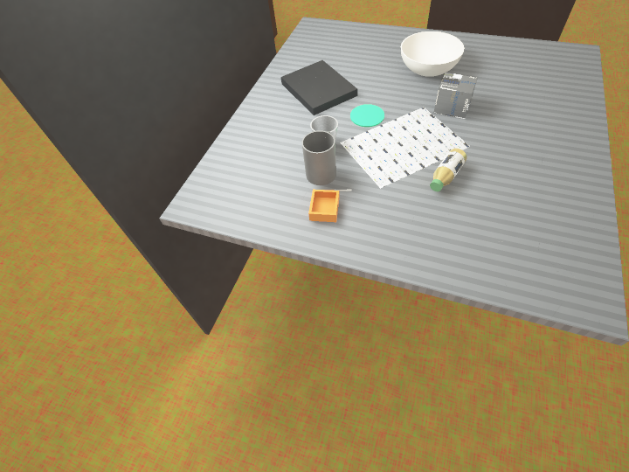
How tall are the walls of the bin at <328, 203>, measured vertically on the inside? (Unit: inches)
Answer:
0.9 inches.
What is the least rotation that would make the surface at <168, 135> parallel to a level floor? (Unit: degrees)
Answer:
90 deg.
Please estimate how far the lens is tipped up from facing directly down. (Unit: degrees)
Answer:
36 deg.
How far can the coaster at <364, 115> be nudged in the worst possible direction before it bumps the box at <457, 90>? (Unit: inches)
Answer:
5.8 inches.
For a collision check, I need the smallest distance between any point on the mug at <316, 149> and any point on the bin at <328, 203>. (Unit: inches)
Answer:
1.6 inches.
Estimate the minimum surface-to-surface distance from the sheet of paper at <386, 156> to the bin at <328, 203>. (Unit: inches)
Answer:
4.2 inches.
